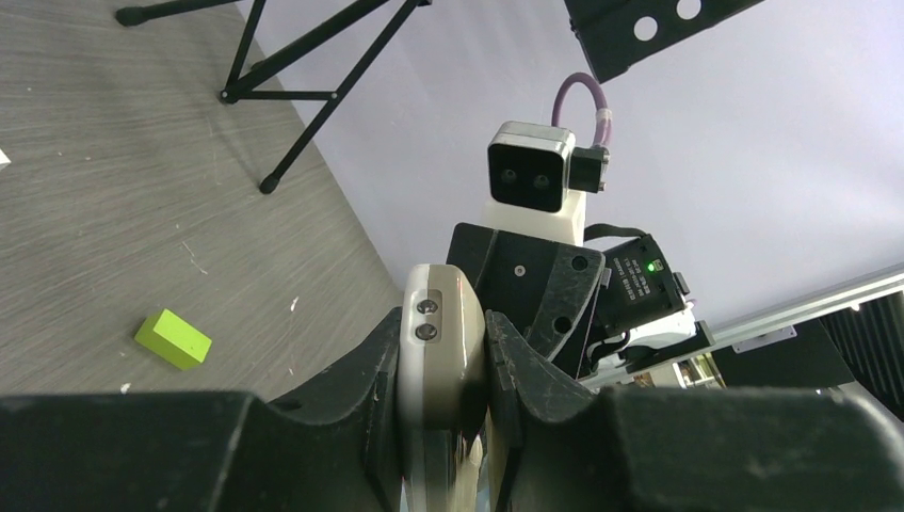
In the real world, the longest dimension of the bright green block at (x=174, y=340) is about 5.6 centimeters.
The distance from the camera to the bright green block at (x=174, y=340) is 37.7 centimeters.
